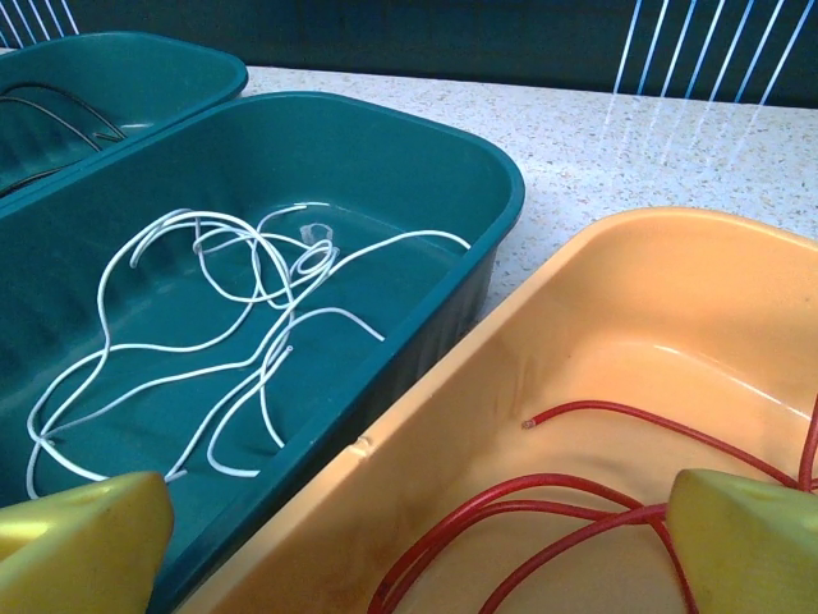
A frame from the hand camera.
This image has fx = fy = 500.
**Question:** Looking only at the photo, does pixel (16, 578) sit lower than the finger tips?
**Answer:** yes

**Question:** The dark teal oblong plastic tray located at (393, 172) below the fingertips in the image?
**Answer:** no

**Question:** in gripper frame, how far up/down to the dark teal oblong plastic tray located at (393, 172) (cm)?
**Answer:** up: 2.4

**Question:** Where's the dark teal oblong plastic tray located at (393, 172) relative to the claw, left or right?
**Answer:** left

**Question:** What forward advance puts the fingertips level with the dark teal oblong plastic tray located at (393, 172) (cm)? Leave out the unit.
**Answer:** 18.8

